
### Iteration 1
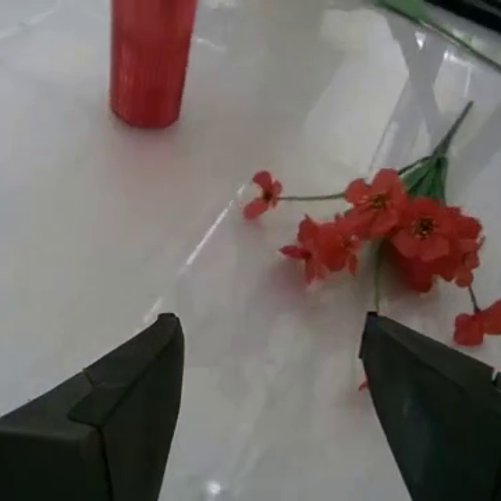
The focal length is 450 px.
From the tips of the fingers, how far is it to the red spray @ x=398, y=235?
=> 160 millimeters
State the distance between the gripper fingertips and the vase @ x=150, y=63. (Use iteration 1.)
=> 234 millimeters

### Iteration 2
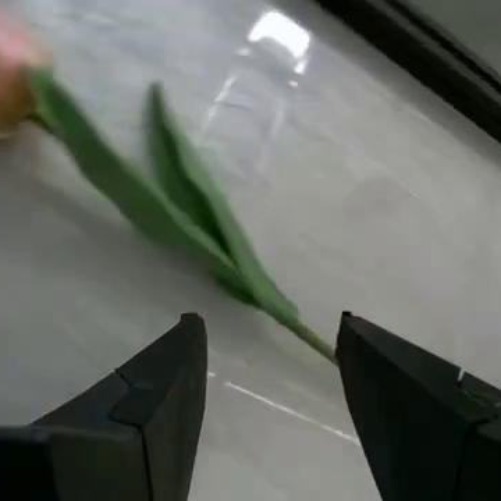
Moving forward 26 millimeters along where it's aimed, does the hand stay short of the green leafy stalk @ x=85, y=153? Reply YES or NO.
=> YES

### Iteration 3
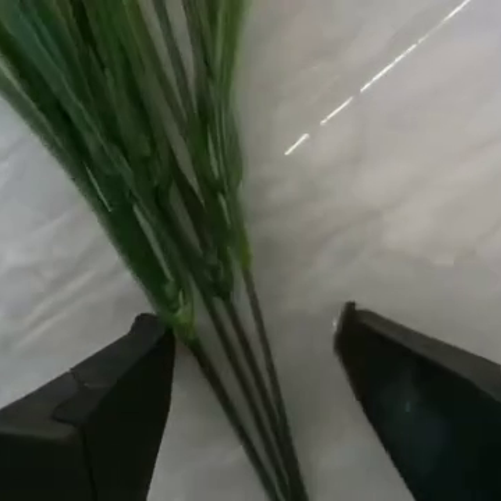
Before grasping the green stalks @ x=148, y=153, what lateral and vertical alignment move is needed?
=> left 29 millimeters and up 43 millimeters

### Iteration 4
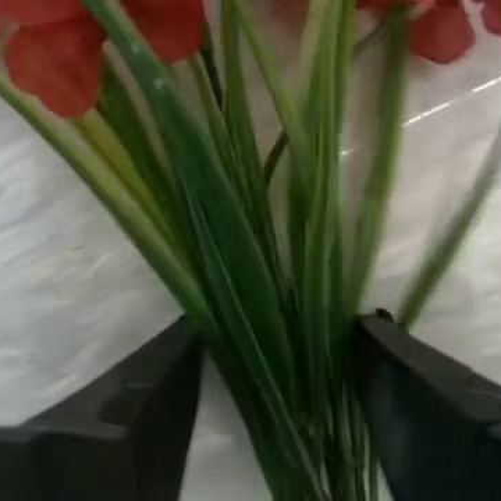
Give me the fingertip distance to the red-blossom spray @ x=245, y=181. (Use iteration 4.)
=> 38 millimeters
